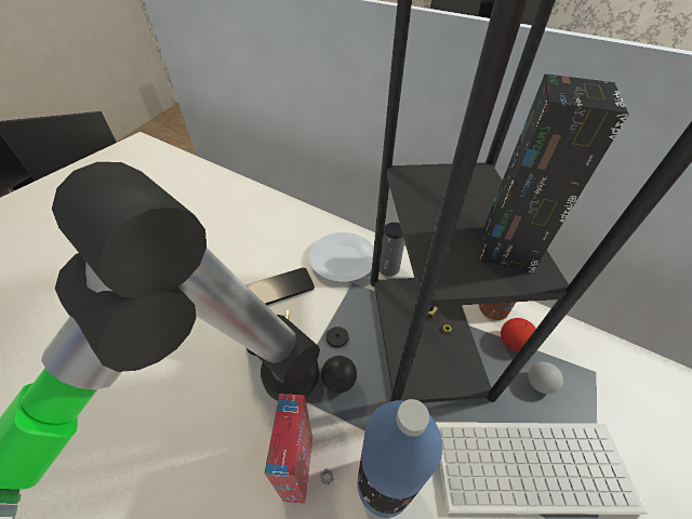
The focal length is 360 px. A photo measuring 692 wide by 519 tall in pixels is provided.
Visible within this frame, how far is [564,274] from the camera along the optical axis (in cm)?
96.5

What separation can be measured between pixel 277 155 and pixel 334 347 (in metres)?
0.829

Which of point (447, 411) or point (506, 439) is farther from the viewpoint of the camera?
point (447, 411)

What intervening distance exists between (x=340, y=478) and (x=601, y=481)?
412mm

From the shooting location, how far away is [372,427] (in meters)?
0.398

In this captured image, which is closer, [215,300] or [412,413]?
[412,413]

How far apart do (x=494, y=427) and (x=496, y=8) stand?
2.047 feet

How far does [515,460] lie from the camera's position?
58.5 cm

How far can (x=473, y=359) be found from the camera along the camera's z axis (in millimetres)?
706

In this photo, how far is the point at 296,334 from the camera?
1.957 ft

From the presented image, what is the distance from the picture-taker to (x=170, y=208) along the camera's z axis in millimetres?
264

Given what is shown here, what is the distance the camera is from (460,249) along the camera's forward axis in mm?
480

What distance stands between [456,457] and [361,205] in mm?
829

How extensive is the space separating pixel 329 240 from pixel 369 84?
419mm

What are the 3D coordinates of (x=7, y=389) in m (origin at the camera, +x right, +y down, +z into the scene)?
(-0.636, 0.245, 0.671)

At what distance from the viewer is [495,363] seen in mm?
715

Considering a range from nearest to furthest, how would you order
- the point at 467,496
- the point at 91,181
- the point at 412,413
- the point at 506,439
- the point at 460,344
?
the point at 91,181 → the point at 412,413 → the point at 467,496 → the point at 506,439 → the point at 460,344

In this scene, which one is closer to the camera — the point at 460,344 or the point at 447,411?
the point at 447,411

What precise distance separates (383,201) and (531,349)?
1.120 feet

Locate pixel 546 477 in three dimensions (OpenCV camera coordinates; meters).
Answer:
(0.319, 0.346, 0.569)

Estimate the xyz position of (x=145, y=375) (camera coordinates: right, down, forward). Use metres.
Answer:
(-0.389, 0.225, 0.693)

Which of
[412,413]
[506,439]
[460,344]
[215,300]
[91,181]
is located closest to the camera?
[91,181]

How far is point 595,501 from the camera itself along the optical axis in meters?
0.545
